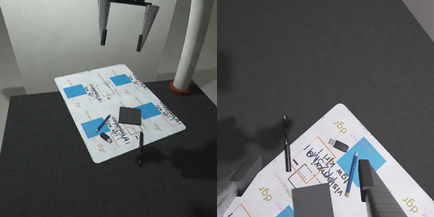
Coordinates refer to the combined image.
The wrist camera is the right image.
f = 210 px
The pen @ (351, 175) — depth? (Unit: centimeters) about 43.6 cm
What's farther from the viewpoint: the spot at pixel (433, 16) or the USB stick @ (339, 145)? the spot at pixel (433, 16)
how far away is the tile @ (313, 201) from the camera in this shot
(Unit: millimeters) about 433 mm
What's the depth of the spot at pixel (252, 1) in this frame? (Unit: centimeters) about 56.5 cm
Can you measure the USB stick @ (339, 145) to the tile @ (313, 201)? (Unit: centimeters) about 12.4 cm
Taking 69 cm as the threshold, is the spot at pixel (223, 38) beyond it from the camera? nope
